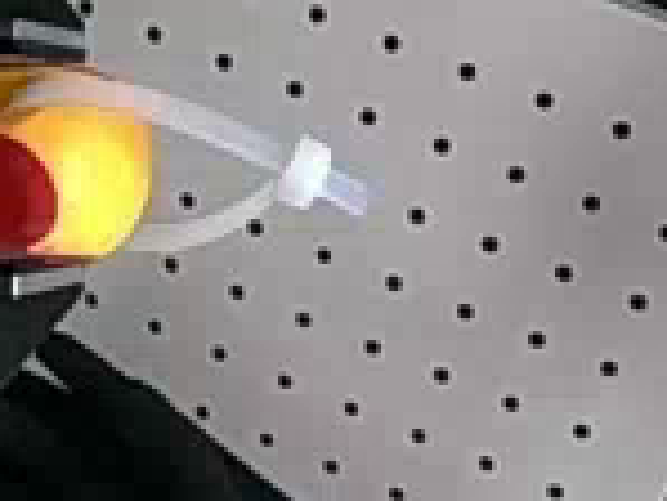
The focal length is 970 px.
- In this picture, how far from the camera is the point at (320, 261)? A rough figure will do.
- 0.38 metres
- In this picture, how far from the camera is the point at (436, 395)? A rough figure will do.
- 0.39 metres
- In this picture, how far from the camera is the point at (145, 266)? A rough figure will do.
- 0.41 metres
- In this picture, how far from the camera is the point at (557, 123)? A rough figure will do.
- 0.33 metres
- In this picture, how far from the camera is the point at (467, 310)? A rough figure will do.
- 0.37 metres
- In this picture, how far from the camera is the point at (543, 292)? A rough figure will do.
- 0.36 metres
